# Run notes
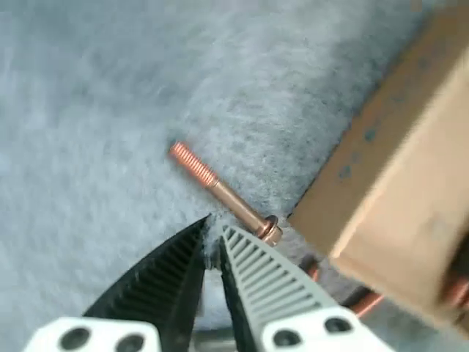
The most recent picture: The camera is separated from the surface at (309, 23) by 17.5 centimeters.
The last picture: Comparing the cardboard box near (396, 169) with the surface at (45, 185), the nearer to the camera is the cardboard box near (396, 169).
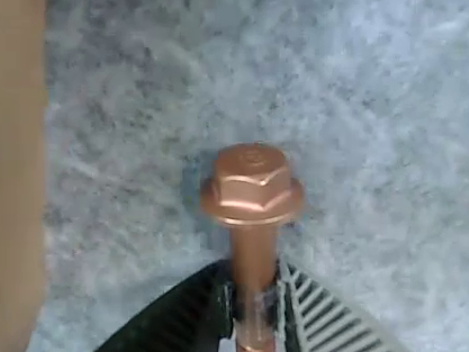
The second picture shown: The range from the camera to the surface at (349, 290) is 13.5 centimeters.
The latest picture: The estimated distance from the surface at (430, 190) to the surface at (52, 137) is 8.8 centimeters.
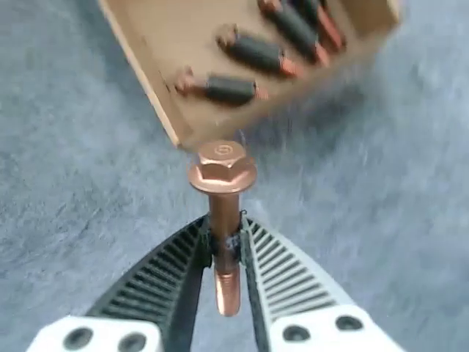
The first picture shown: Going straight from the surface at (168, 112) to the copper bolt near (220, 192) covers 4.9 centimeters.
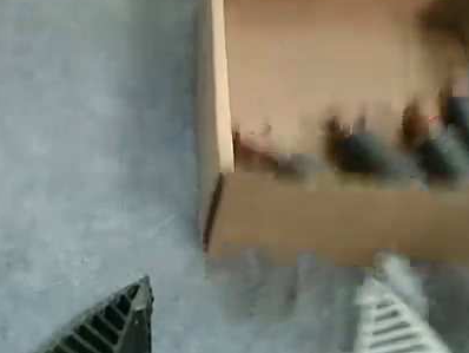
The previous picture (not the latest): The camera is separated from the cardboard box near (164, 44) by 25.5 centimeters.
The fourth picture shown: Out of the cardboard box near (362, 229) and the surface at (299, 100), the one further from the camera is the surface at (299, 100).
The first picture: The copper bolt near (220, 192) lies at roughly 17.2 centimeters from the camera.
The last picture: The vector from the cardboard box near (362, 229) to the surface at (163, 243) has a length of 7.0 centimeters.
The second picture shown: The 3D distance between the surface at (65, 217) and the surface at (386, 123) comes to 7.6 centimeters.
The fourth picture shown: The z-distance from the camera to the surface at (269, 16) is 27.3 centimeters.
